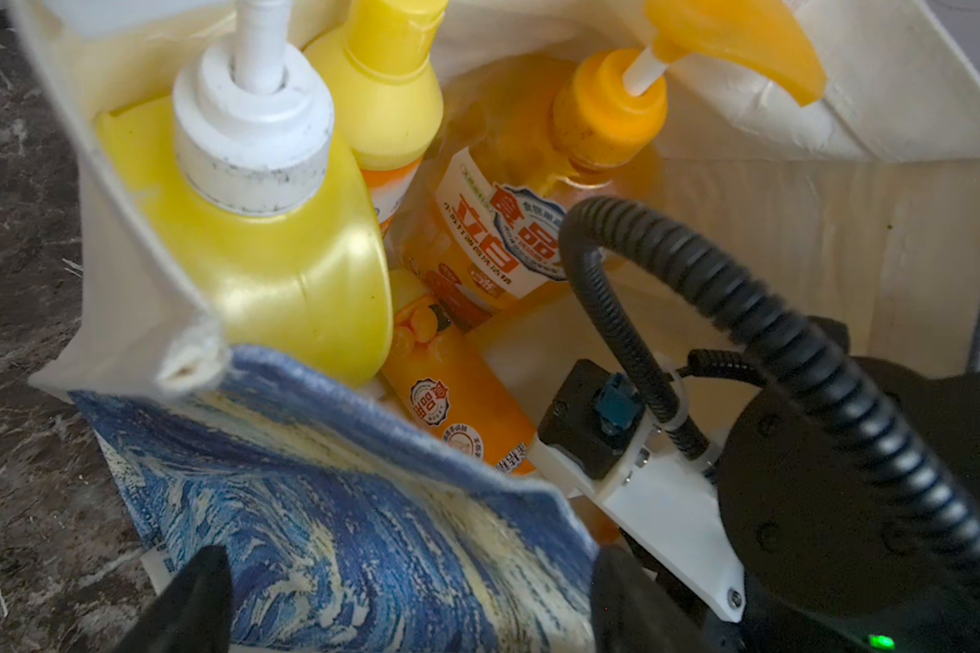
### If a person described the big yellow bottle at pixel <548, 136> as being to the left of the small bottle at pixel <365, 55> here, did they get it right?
no

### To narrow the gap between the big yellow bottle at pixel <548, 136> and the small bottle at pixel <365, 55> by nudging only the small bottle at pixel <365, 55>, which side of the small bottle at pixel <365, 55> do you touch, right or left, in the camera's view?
left

